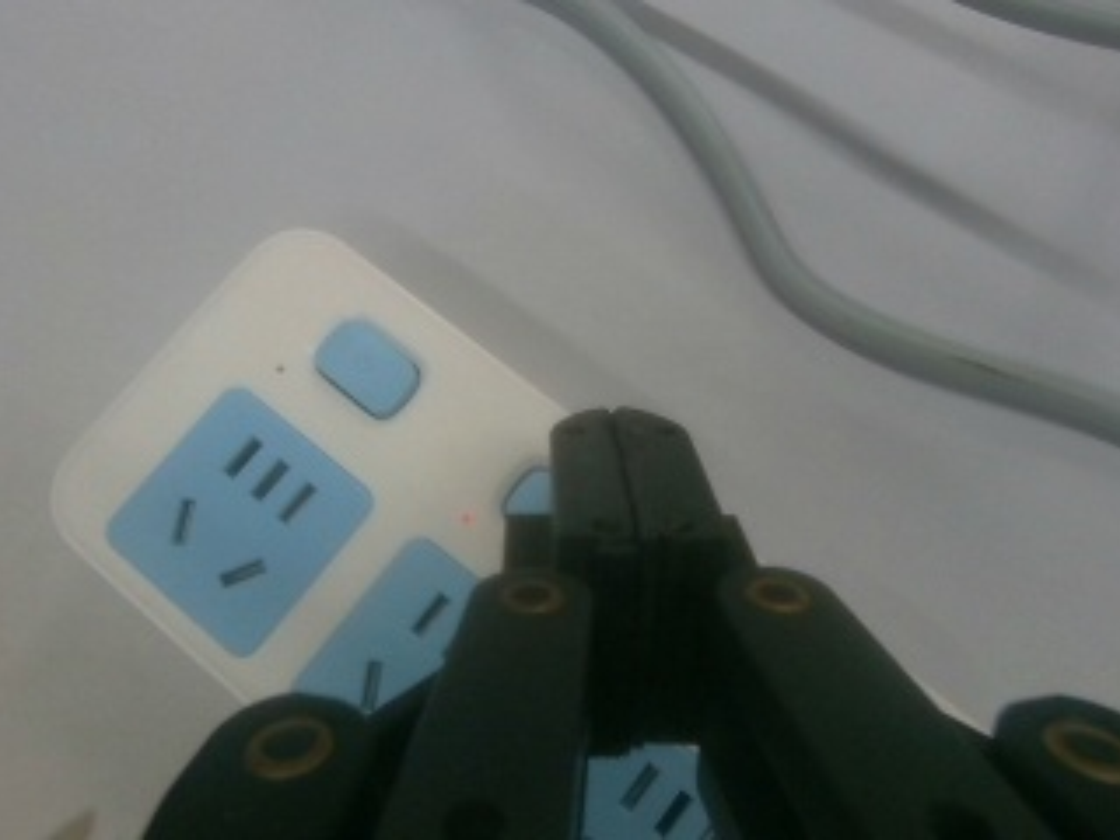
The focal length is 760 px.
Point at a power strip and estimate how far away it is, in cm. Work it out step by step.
Position in the image: (292, 484)
Edges: (186, 649), (436, 316)
Span in the image = √((436 - 186)² + (649 - 316)²) = 416 px
True span ≈ 6.9 cm
Depth = focal length × true span / span in the image = 760 × 6.9 / 416 = 12.6 cm
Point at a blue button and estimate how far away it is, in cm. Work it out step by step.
Position in the image: (362, 358)
Edges: (332, 332), (404, 404)
Span in the image = √((404 - 332)² + (404 - 332)²) = 102 px
True span ≈ 1.8 cm
Depth = focal length × true span / span in the image = 760 × 1.8 / 102 = 13.4 cm
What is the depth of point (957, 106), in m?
0.175
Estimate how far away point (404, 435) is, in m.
0.130
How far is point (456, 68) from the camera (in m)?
0.178
